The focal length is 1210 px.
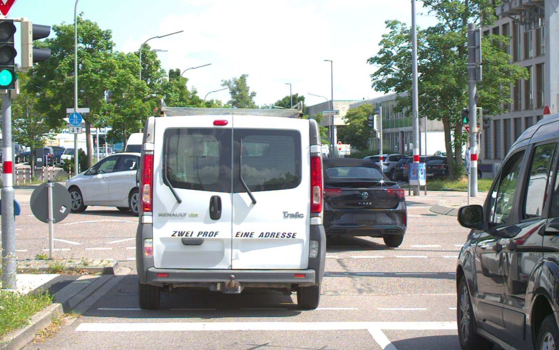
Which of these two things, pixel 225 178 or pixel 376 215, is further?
pixel 376 215

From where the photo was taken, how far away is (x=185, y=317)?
1166 cm

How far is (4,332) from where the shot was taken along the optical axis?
9439 mm

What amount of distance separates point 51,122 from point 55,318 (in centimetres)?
5697

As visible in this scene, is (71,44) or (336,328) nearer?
(336,328)

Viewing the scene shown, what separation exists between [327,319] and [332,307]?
0.65 metres

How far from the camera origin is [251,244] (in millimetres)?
11276

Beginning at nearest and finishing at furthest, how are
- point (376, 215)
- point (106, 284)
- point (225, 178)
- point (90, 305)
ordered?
point (90, 305), point (225, 178), point (106, 284), point (376, 215)

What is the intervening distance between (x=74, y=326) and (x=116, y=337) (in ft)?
2.78

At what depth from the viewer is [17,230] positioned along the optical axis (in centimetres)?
2455

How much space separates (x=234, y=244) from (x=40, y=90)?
153ft

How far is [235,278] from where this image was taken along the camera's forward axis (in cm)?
1120

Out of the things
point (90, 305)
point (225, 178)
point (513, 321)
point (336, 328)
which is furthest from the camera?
point (225, 178)

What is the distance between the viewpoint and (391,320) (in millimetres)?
11541

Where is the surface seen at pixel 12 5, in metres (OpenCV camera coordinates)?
(-3.10, -1.95, 14.06)

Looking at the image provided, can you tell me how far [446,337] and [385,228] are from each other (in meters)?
9.39

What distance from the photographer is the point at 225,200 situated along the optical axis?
11251 millimetres

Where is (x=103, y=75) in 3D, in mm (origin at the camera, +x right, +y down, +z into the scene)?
(-7933, -4467, 54462)

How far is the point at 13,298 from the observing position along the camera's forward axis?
11.7m

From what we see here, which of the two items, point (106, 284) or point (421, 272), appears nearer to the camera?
point (106, 284)

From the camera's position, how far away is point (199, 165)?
11477 millimetres

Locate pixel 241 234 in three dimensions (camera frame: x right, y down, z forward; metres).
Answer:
(-0.35, 0.55, 11.27)

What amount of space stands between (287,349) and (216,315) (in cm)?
212
